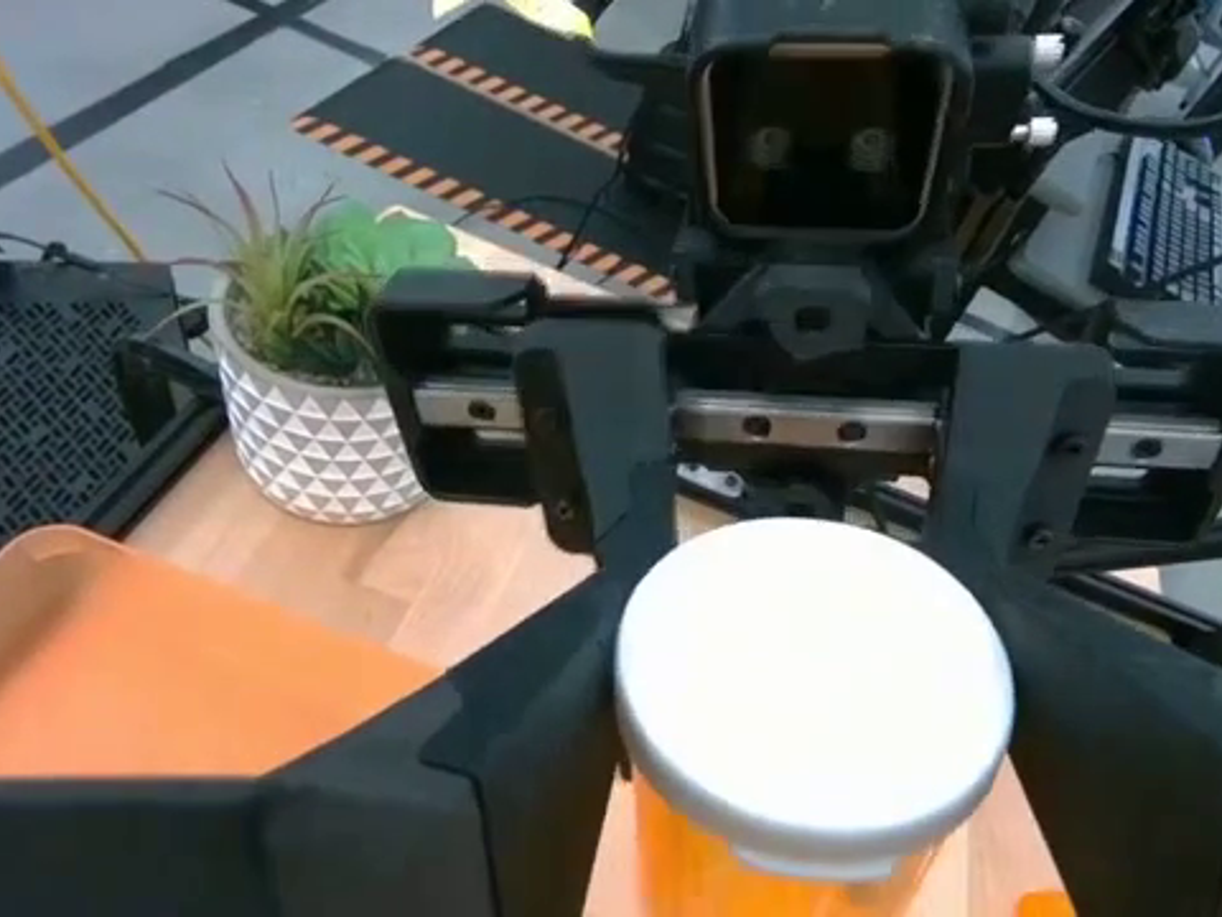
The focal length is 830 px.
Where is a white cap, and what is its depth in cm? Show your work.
Position in the image: (815, 696)
Edges: (652, 571), (970, 809)
Span in pixels = √((970 − 652)² + (809 − 571)²) = 397 px
True span ≈ 4.2 cm
Distance = focal length × true span / span in pixels = 830 × 4.2 / 397 = 8.8 cm
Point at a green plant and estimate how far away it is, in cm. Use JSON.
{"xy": [306, 268], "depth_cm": 41.4}
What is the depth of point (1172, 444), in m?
0.17
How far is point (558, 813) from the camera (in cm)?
7.7
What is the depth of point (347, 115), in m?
2.06
